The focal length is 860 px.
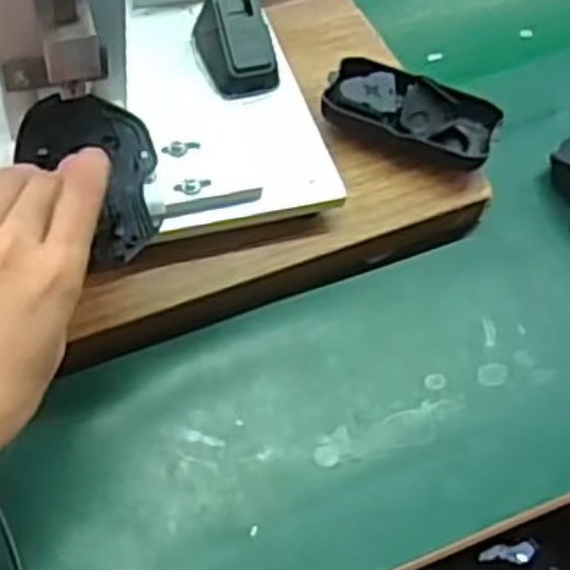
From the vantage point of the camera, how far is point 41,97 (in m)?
0.479

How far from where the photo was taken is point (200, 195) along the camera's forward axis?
1.644 ft

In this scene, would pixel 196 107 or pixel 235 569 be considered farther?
pixel 196 107

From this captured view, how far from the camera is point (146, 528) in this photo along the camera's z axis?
0.449 m

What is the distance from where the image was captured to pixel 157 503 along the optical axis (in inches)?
18.06

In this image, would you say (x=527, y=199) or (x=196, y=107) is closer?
(x=196, y=107)

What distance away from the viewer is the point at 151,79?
0.547 metres

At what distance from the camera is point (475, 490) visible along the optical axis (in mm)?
495

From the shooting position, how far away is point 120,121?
479 mm

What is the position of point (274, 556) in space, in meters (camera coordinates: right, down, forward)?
(-0.005, 0.146, 0.453)

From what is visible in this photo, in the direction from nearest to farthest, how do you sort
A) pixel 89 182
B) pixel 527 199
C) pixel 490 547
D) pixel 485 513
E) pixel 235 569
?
pixel 89 182
pixel 235 569
pixel 485 513
pixel 527 199
pixel 490 547

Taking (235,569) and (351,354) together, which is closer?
(235,569)

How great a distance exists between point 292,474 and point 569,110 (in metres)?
0.358

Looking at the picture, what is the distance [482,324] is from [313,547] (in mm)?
182

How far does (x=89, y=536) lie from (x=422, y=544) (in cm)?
18.3

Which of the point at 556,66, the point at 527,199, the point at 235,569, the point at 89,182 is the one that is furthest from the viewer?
the point at 556,66

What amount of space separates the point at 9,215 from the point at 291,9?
0.348 m

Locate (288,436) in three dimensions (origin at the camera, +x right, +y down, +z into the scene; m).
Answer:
(0.002, 0.087, 0.491)

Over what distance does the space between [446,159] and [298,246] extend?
0.395ft

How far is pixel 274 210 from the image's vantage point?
519 millimetres

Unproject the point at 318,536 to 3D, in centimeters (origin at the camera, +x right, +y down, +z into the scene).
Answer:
(1.9, 13.7, 46.5)

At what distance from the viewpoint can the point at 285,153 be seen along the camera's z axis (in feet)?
1.763

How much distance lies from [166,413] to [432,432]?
155 millimetres
